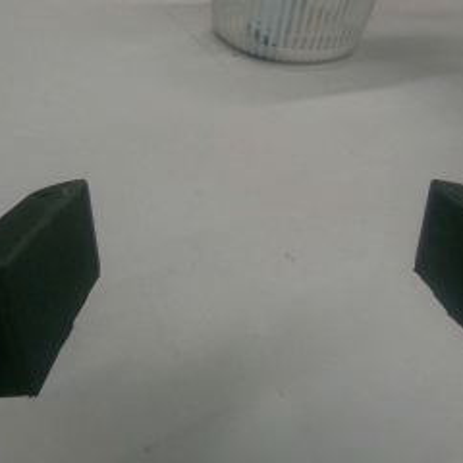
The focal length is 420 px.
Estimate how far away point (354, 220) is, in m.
0.209
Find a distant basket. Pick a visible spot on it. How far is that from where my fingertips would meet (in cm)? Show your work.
Where the fingertips would meet: at (256, 213), depth ≈ 10.8 cm
Distant basket: at (292, 29), depth ≈ 29.9 cm
Forward = object depth - fingertip depth = 29.9 - 10.8 = 19.1 cm
Right of the fingertips ≈ 3.4 cm
Down from the fingertips ≈ -14.0 cm
Straight-line distance = √(forward² + right² + down²) = √(19.1² + 3.4² + (-14.0)²) = 23.9 cm
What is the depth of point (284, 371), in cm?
14.8
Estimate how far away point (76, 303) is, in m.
0.091
